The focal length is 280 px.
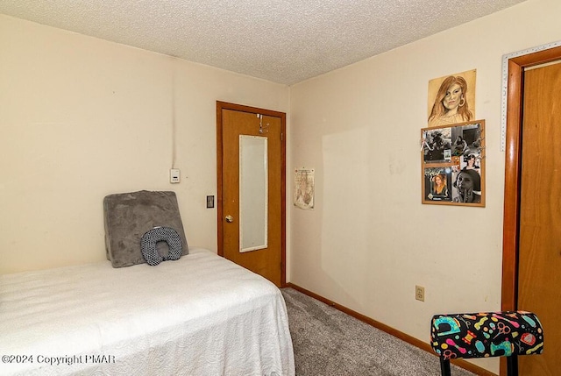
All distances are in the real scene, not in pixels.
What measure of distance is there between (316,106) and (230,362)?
2514mm

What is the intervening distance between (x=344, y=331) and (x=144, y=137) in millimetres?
2432

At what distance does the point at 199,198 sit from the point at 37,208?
1205 millimetres

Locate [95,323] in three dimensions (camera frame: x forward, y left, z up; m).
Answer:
(1.30, 0.85, -0.62)

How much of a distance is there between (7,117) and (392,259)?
307 centimetres

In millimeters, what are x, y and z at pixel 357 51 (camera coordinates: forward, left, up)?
(2449, -662, 1180)

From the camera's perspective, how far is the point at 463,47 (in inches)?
79.1

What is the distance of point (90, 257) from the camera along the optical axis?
2.23 metres

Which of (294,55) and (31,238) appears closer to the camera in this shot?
(31,238)

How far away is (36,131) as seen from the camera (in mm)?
2008

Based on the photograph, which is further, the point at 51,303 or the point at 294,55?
the point at 294,55

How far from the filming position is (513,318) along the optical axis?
3.61ft

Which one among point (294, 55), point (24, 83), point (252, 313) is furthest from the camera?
point (294, 55)

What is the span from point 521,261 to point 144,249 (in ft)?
8.48

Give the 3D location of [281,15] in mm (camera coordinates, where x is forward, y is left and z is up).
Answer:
(1879, -9, 1143)

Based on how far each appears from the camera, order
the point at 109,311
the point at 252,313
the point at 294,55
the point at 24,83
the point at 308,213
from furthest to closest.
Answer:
the point at 308,213 > the point at 294,55 > the point at 24,83 > the point at 252,313 > the point at 109,311

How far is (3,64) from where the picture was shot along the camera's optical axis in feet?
6.21

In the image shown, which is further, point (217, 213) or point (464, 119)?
point (217, 213)

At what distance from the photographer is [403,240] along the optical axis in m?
2.38

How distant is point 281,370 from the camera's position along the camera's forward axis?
1724 millimetres

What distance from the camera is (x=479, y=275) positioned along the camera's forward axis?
197cm

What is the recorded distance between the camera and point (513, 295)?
5.96 ft

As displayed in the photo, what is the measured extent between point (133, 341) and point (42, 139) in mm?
1642
